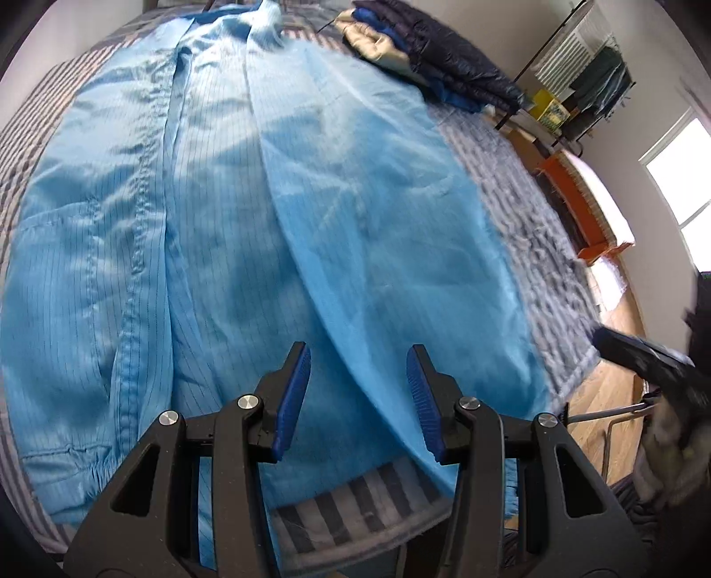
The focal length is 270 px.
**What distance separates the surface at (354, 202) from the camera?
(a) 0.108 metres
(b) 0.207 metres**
(b)

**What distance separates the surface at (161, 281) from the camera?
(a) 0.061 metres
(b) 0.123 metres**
(b)

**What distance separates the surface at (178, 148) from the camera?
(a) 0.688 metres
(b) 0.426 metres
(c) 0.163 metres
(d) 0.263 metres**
(c)

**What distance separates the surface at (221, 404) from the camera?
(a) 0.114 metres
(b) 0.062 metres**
(a)

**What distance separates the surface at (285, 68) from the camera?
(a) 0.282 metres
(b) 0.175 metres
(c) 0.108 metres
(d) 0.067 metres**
(a)

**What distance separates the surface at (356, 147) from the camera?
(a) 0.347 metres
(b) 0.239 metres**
(b)

